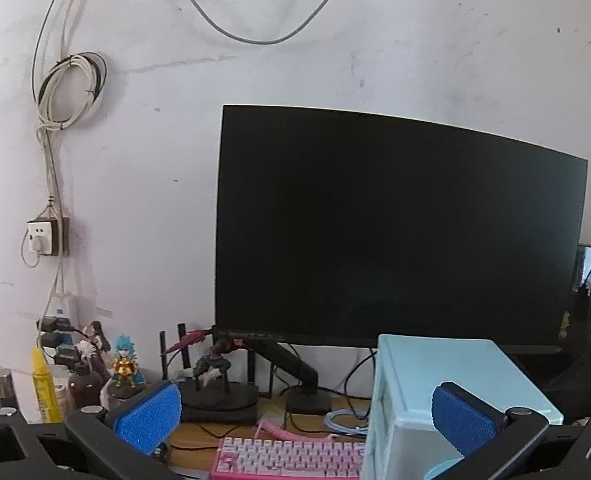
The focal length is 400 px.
**Question:** How far does the camera sit from the wooden table @ x=193, y=432?
**Answer:** 0.689 metres.

**Question:** Range to point x=484, y=372?
**Answer:** 0.369 metres.

**Question:** depth of point x=488, y=129
**Answer:** 0.837 metres.

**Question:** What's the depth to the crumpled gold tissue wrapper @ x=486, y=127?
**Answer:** No crumpled gold tissue wrapper in this image.

**Question:** Estimate the distance that separates point x=399, y=374 and the pink keyboard @ x=294, y=461.
**Answer:** 0.334 metres.

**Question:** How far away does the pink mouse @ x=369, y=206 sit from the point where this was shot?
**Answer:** No pink mouse in this image.

